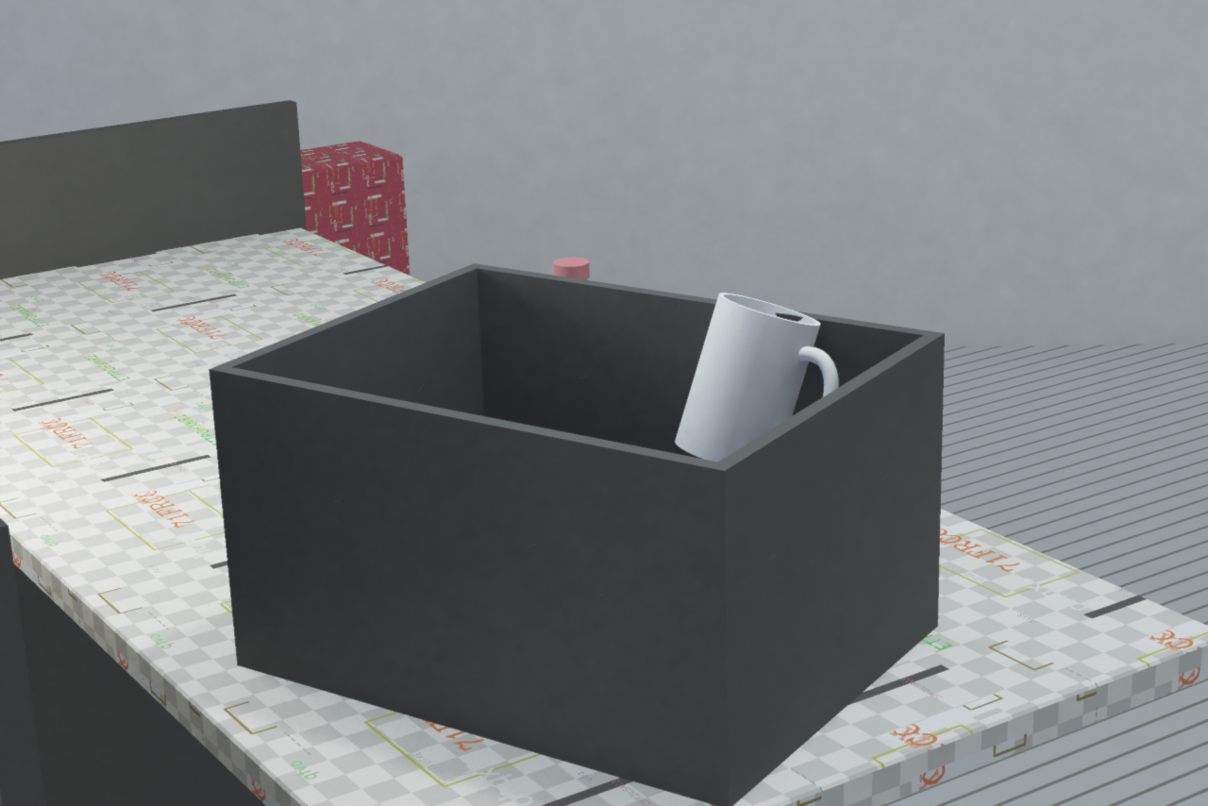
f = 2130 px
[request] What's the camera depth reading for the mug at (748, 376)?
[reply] Roughly 1.45 metres.
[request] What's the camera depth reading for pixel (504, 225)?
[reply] Roughly 4.97 metres.
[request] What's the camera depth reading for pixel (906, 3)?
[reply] Roughly 4.76 metres.
